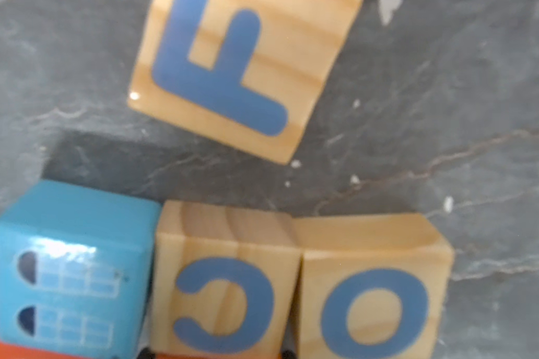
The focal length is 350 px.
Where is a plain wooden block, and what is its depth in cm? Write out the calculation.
Pixel: (375, 262)
Endpoints: (296, 291), (445, 288)
Size in pixels = √((445 - 296)² + (291 - 288)²) = 149 px
Real size ≈ 3.1 cm
Distance from the camera = focal length · real size / size in pixels = 350 · 3.1 / 149 = 7.3 cm
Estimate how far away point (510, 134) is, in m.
0.075
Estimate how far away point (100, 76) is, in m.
0.071
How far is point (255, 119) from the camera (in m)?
0.059
